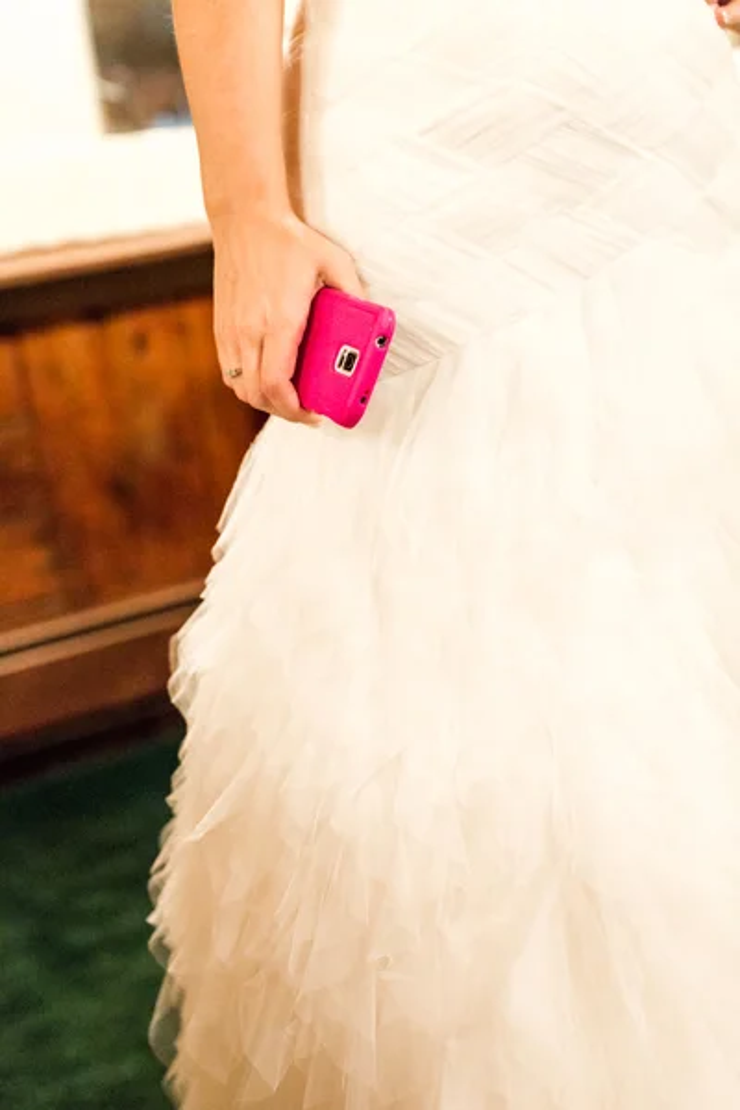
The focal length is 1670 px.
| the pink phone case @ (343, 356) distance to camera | 95 cm. |
